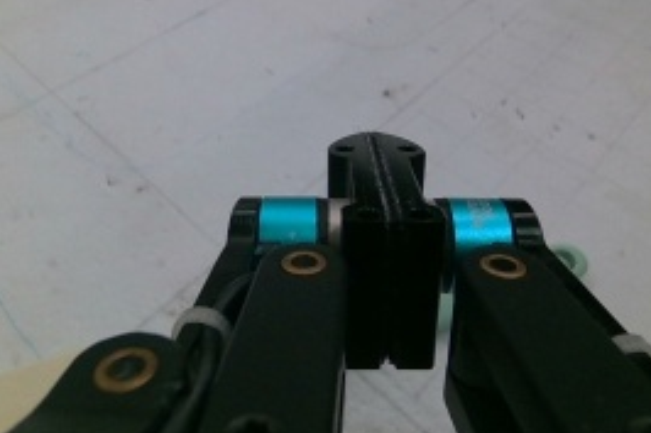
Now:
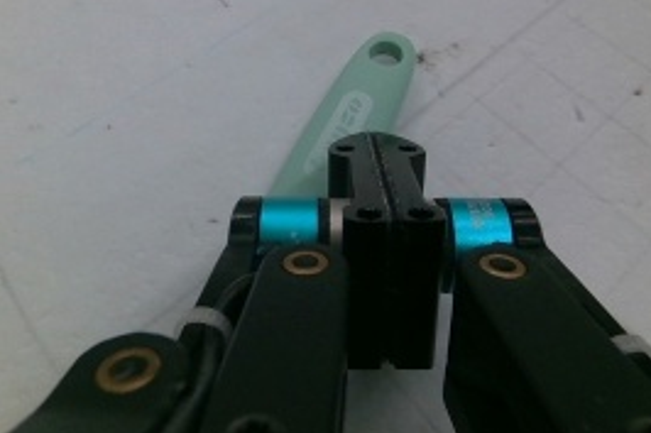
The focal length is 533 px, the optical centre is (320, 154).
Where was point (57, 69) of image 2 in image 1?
[181, 112]
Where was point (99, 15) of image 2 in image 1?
[198, 83]
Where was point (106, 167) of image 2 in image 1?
[223, 157]
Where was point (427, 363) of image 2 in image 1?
on the gripper
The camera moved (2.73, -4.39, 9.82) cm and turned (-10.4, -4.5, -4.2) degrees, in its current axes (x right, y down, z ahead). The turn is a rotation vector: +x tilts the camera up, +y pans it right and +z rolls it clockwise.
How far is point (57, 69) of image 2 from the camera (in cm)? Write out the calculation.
In image 1: (181, 112)
Lens distortion: small
With the camera's turn undone = (181, 112) rotated by (10.4, 4.5, 4.2) degrees = (228, 5)
Disparity in x = 228 - 57 = 171 px
Pixels from centre = 228 - 320 = -92 px
Depth = (focal length * move right - pixels from centre * move ahead) / disparity = (533 * 2.73 - (-92) * 9.82) / 171 = (1455.09 - (-903.44)) / 171 = 2358.53 / 171 = 13.8 cm
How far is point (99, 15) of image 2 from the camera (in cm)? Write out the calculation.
In image 1: (198, 83)
Lens distortion: small
With the camera's turn undone = (198, 83) rotated by (10.4, 4.5, 4.2) degrees = (246, -25)
Disparity in x = 246 - 99 = 147 px
Pixels from centre = 246 - 320 = -74 px
Depth = (focal length * move right - pixels from centre * move ahead) / disparity = (533 * 2.73 - (-74) * 9.82) / 147 = (1455.09 - (-726.68)) / 147 = 2181.77 / 147 = 14.8 cm
